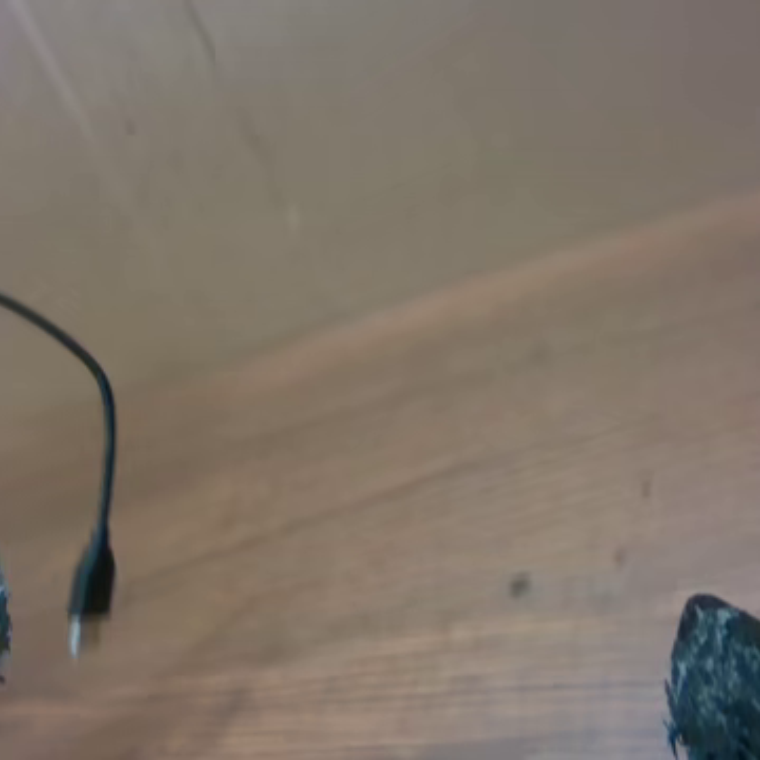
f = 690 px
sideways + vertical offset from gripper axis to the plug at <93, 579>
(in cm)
17.3 centimeters to the left / 24.6 centimeters down
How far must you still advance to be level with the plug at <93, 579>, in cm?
29.2 centimeters
